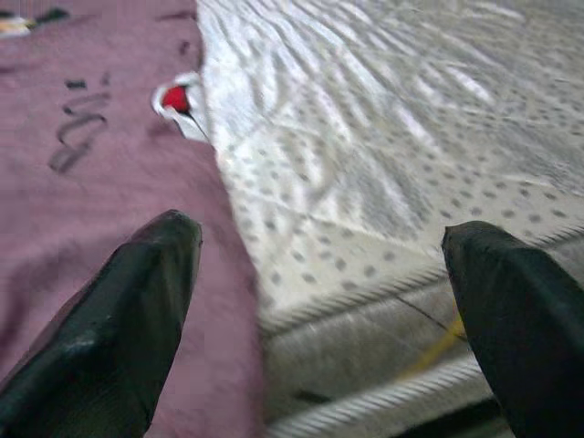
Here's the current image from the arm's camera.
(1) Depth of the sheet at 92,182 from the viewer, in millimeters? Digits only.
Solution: 229
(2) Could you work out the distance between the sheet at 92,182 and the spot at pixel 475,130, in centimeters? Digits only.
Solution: 31
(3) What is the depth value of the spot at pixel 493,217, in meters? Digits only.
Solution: 0.26
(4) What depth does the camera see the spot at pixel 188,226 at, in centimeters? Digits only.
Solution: 9
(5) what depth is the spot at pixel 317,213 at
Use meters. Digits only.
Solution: 0.27
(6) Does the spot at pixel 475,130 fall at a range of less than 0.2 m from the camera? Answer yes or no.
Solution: no
